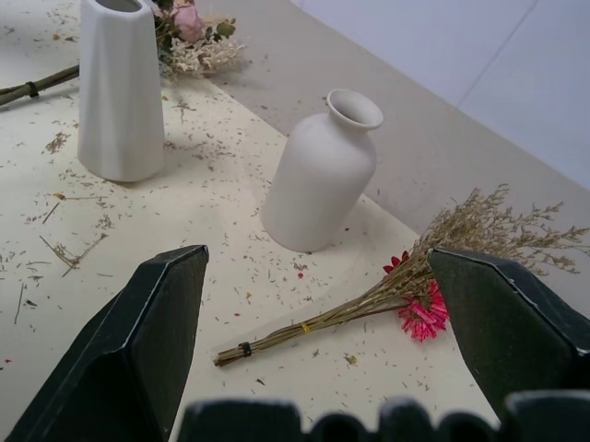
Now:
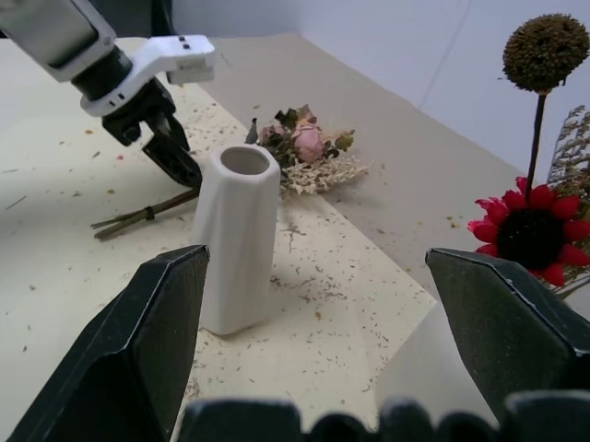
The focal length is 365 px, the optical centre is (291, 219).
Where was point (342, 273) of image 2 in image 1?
[231, 138]
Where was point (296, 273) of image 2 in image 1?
[189, 139]
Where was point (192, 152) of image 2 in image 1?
[68, 38]
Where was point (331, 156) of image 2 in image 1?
[212, 37]
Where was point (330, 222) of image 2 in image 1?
[218, 100]
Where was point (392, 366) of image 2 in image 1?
[270, 190]
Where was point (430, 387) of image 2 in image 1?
[293, 185]
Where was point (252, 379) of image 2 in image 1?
[156, 213]
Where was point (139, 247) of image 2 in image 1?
[29, 121]
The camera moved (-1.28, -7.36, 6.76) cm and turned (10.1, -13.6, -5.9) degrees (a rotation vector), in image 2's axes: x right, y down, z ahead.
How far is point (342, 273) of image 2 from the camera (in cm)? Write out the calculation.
Match in image 1: (231, 138)
Lens distortion: small
With the camera's turn undone = (231, 138) rotated by (-10.1, 13.6, 5.9) degrees = (324, 203)
Shift in y = 203 - 273 = -70 px
Pixels from centre = 203 - 219 = -16 px
Depth = (focal length × move down - pixels from centre × move ahead) / shift = (365 × (-7.36) - (-16) × 6.76) / (-70) = (-2686.4 - (-108.16)) / (-70) = -2578.24 / (-70) = 36.8 cm
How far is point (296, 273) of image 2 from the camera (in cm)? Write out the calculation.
Match in image 1: (189, 139)
Lens distortion: small
With the camera's turn undone = (189, 139) rotated by (-10.1, 13.6, 5.9) degrees = (284, 201)
Shift in y = 201 - 273 = -72 px
Pixels from centre = 201 - 219 = -18 px
Depth = (focal length × move down - pixels from centre × move ahead) / shift = (365 × (-7.36) - (-18) × 6.76) / (-72) = (-2686.4 - (-121.68)) / (-72) = -2564.72 / (-72) = 35.6 cm
